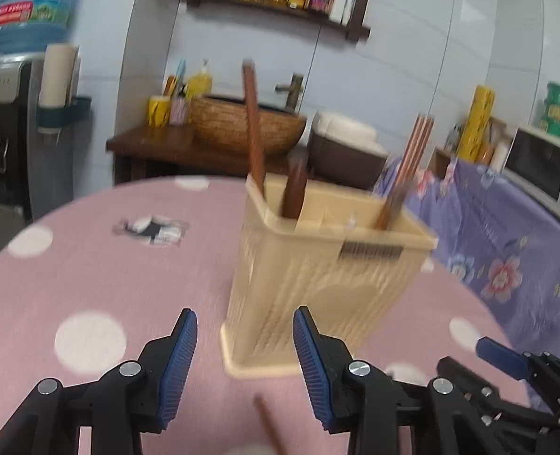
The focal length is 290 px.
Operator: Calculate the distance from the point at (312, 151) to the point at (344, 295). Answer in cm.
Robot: 67.5 cm
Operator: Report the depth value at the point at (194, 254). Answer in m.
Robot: 0.358 m
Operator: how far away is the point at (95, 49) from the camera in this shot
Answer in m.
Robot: 0.614 m
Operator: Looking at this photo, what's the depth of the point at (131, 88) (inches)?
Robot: 30.2 in
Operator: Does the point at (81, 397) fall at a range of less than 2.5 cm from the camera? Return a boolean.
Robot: False
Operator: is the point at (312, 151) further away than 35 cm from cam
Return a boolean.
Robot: True
